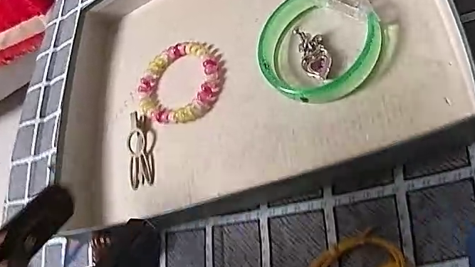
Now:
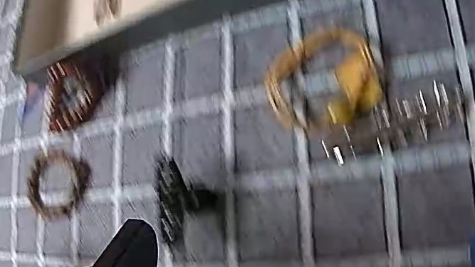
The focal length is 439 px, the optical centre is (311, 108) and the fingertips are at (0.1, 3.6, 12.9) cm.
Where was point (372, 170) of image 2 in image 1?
out of view
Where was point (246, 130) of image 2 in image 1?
out of view
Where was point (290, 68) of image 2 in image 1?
out of view
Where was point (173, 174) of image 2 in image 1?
out of view
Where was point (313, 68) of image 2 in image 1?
out of view
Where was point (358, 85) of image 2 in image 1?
out of view
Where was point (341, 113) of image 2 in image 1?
out of view
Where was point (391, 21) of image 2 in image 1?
[423, 219]
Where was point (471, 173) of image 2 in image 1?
out of view
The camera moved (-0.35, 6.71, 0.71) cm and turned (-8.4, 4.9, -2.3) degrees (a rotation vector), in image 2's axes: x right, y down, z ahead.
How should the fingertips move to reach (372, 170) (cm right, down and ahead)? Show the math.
Same point in image 1: out of view, so can't triangulate
Depth by eye: about 19.0 cm
Right of the camera = (x - centre x) * depth / focal length = (372 - 311) * 19.0 / 439 = 2.6 cm
Down from the camera = (y - centre y) * depth / focal length = (170 - 108) * 19.0 / 439 = 2.7 cm
Offset = (right, down, depth) - fingertips = (2.6, 2.7, 19.0) - (0.1, 3.6, 12.9) = (2.5, -0.9, 6.1) cm
Between the fingers? no
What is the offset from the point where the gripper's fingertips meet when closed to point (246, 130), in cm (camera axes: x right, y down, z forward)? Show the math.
Same point in image 1: out of view, so can't triangulate
Depth by eye: about 21.7 cm
Right of the camera = (x - centre x) * depth / focal length = (246 - 311) * 21.7 / 439 = -3.2 cm
Down from the camera = (y - centre y) * depth / focal length = (130 - 108) * 21.7 / 439 = 1.1 cm
Offset = (right, down, depth) - fingertips = (-3.2, 1.1, 21.7) - (0.1, 3.6, 12.9) = (-3.3, -2.5, 8.8) cm
Between the fingers? no
